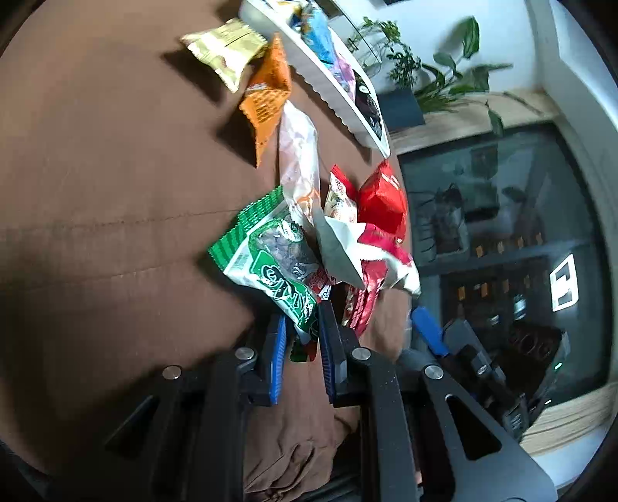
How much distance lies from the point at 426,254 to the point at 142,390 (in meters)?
2.585

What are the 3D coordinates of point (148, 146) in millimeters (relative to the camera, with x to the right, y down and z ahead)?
(-55, -36, 67)

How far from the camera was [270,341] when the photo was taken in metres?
0.081

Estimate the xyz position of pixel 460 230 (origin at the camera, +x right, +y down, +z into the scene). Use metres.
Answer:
(1.660, -0.181, 2.099)

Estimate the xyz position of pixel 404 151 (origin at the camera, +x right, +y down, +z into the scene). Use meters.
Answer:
(1.070, -1.017, 2.203)

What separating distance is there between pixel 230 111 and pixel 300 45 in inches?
3.46

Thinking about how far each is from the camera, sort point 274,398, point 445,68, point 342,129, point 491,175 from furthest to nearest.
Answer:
point 491,175 → point 445,68 → point 342,129 → point 274,398

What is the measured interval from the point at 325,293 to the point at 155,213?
9.1 cm

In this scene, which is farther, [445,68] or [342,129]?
[445,68]

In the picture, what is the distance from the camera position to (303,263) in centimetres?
11.4

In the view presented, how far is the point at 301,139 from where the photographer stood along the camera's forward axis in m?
0.131

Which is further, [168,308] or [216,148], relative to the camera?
[216,148]

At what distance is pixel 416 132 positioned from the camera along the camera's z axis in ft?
6.459

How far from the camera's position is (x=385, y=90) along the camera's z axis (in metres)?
1.618

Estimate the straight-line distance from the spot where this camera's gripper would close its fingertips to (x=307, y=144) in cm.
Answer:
9.7

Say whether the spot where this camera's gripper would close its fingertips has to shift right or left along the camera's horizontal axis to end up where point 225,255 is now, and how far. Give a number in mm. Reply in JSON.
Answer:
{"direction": "left", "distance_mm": 28}

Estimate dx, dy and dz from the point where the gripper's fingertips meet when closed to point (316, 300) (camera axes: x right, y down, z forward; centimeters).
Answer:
(0.7, -1.0, -1.9)

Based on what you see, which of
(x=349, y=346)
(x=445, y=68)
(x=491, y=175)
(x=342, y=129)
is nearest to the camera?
(x=349, y=346)

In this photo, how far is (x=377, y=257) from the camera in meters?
0.148

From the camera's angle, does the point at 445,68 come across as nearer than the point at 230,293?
No

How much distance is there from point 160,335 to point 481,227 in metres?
2.719

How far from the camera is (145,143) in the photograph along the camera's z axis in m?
0.066

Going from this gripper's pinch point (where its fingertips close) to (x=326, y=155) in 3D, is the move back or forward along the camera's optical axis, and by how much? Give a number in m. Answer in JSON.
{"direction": "forward", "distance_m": 0.043}

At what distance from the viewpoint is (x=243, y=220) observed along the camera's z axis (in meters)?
0.094

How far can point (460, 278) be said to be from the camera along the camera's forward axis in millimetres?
1855

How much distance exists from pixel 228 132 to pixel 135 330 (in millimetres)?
92
